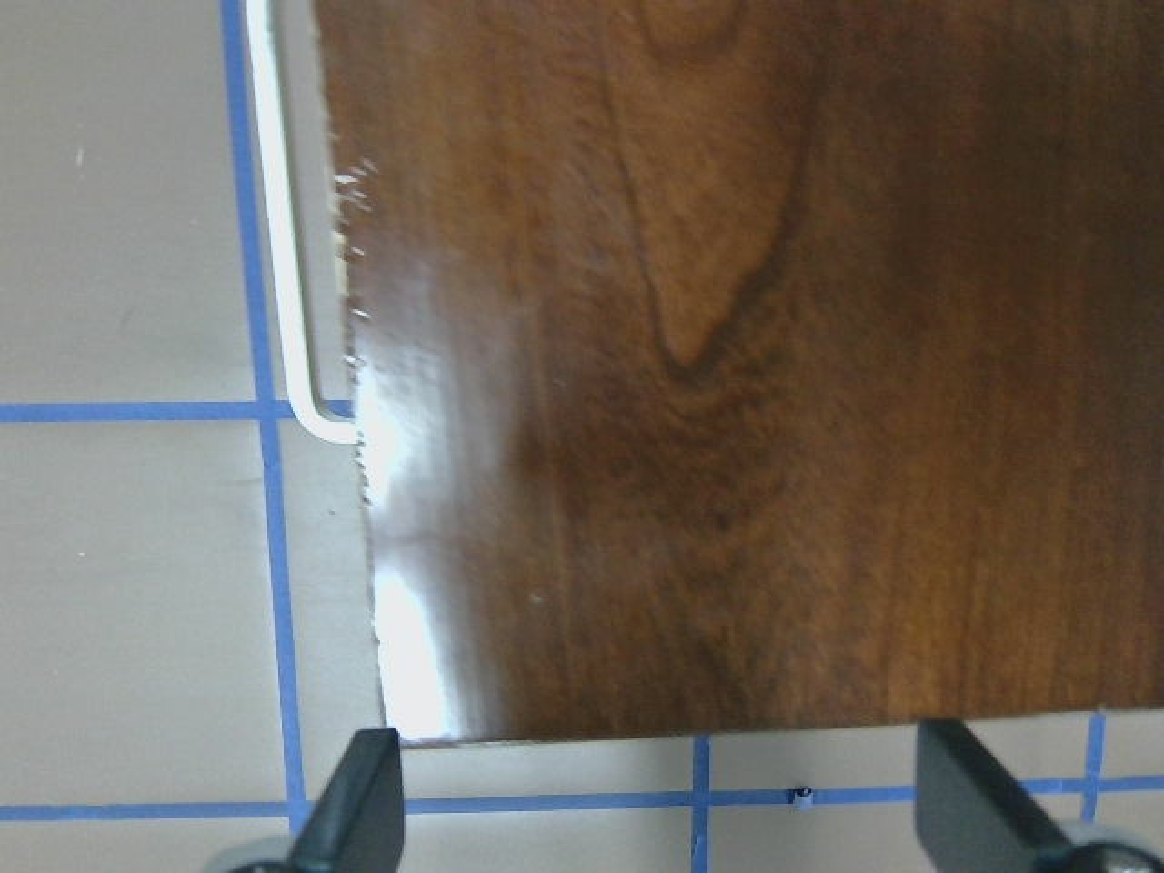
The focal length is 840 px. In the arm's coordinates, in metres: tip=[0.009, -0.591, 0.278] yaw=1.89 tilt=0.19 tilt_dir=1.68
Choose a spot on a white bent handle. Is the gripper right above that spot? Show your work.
White bent handle: pixel (304, 377)
Spot straight below the gripper: (640, 719)
Offset right in the image ~ -0.101 m
Offset up in the image ~ 0.052 m
Image right, in the arm's axes = (cos(yaw), sin(yaw)) = (cos(1.89), sin(1.89)) = (-0.314, 0.949)
Image up, in the arm's axes = (-sin(yaw), cos(yaw)) = (-0.949, -0.314)
Move = offset right * image right + offset up * image up = -0.101 * (-0.314, 0.949) + 0.052 * (-0.949, -0.314) = (-0.018, -0.112) m
Target = tip + move = (0.009, -0.591) + (-0.018, -0.112) = (-0.009, -0.703) m
Distance to move = sqrt((-0.018)**2 + (-0.112)**2) = 0.113 m
Lined up (within 0.02 m)? 0.113 >= 0.02, so no
